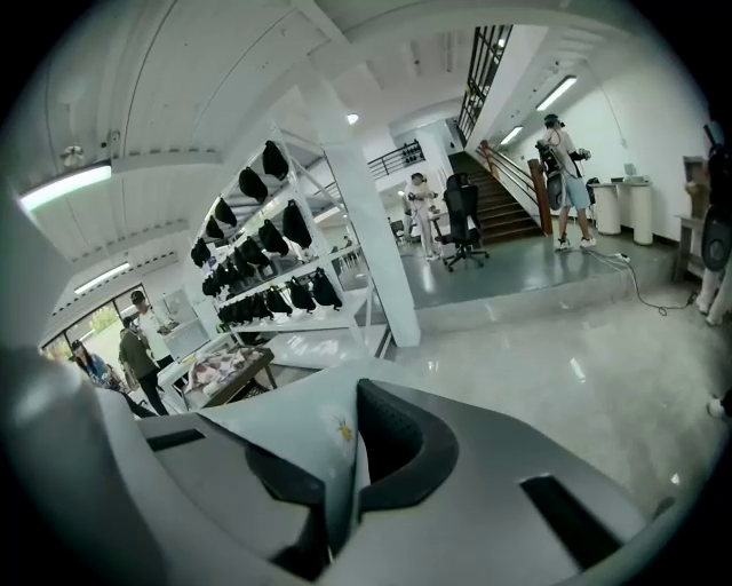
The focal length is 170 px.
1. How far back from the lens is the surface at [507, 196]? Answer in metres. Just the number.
2.71
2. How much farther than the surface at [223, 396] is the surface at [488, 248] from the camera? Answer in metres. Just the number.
1.68
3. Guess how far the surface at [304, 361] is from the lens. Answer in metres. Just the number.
1.67
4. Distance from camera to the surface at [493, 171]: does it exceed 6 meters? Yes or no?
No.
